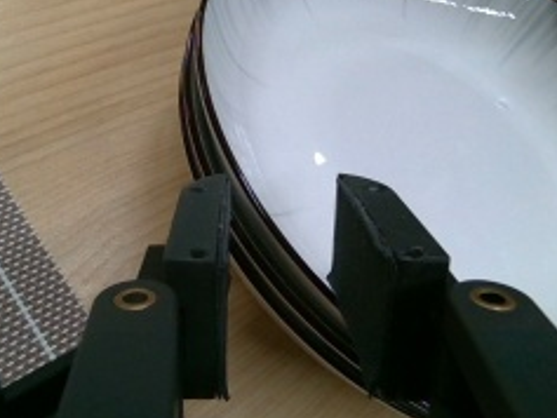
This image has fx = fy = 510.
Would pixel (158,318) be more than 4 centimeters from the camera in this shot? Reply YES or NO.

YES

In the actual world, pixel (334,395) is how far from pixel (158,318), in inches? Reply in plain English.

Pixel (158,318) lies at a distance from pixel (334,395) of about 3.6 inches.

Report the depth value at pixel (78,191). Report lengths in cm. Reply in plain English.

Along the camera's viewing axis, pixel (78,191) is 14.5 centimeters out.

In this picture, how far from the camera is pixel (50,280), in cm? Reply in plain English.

The range from the camera to pixel (50,280) is 12.9 centimeters.

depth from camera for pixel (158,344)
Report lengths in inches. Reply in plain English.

From the lens, pixel (158,344) is about 2.4 inches away.

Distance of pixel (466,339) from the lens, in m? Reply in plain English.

The estimated depth of pixel (466,339) from the camera is 0.065 meters.

